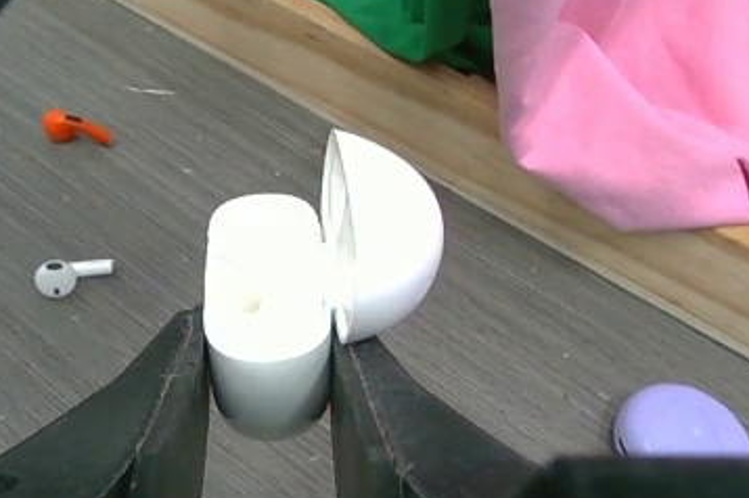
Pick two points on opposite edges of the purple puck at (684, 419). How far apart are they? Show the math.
Physical size ~ 4.5 cm
Edge pixels: (616, 418), (739, 421)
Size in the image = sqrt((739 - 616)**2 + (421 - 418)**2) = 123 px
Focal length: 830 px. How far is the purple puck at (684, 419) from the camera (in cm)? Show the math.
Distance from the camera = focal length * physical size / size in the image = 830 * 4.5 / 123 = 30.4 cm
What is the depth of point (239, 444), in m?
0.291
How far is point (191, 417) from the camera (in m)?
0.116
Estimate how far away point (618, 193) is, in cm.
32.0
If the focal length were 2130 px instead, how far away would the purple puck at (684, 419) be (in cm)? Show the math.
Distance from the camera = focal length * physical size / size in the image = 2130 * 4.5 / 123 = 77.9 cm
